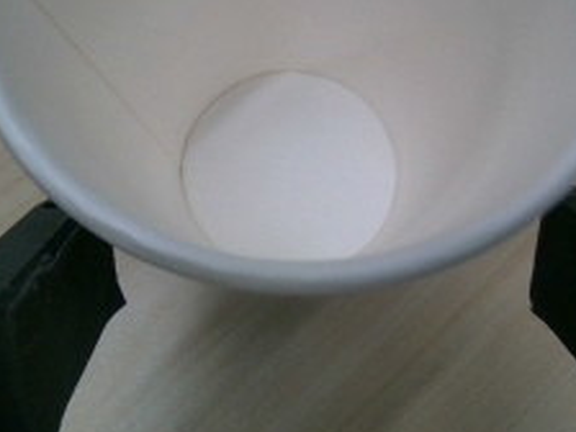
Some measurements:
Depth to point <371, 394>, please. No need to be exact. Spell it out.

six inches

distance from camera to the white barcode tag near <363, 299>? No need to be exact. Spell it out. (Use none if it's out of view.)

none

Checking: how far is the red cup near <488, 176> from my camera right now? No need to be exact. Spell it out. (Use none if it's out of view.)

none

